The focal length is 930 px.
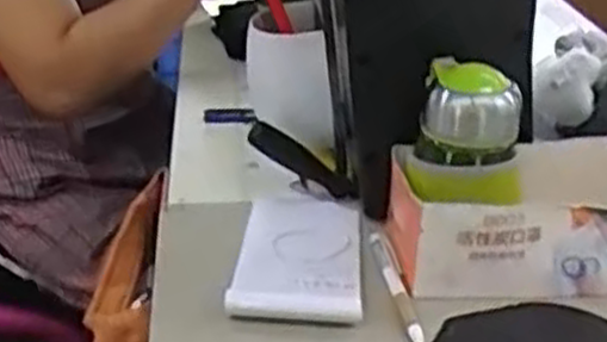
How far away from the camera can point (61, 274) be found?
1.031 metres

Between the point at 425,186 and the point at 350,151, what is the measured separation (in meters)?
0.097

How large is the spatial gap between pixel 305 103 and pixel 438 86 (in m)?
0.353

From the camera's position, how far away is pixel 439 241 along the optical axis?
61.4 cm

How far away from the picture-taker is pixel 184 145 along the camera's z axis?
35.03 inches

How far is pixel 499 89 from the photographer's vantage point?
610mm

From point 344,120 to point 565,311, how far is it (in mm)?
220

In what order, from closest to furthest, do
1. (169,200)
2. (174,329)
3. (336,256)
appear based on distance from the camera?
(174,329)
(336,256)
(169,200)

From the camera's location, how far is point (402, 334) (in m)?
0.589

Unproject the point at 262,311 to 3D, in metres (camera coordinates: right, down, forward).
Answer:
(-0.026, 0.090, 0.597)

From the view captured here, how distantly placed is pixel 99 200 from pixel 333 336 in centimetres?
55.4

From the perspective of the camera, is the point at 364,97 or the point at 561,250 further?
the point at 364,97

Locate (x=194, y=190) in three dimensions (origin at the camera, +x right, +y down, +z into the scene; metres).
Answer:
(-0.089, 0.016, 0.763)

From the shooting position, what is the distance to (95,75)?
38.19 inches

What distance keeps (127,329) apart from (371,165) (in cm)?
22.3

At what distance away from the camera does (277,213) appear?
71.8 cm

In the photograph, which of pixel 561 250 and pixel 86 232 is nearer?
pixel 561 250

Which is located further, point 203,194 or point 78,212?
point 78,212

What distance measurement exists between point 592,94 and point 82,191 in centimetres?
58.9

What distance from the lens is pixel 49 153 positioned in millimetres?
1059

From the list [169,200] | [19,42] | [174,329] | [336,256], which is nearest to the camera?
[174,329]

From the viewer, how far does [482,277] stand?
63.0 centimetres

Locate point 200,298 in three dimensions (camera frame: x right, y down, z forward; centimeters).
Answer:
(-6.5, 8.1, 59.1)
